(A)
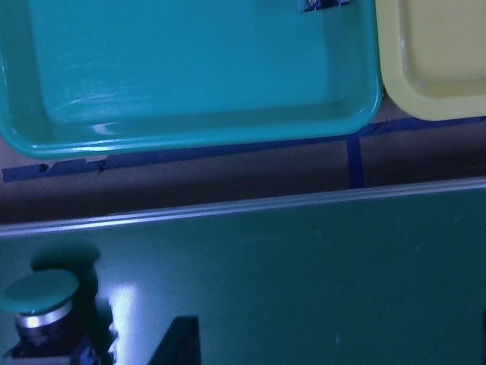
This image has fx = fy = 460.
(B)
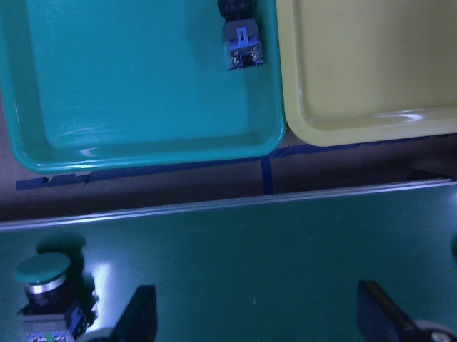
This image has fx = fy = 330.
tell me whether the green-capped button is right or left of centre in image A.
left
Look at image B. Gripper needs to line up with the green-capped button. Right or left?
left
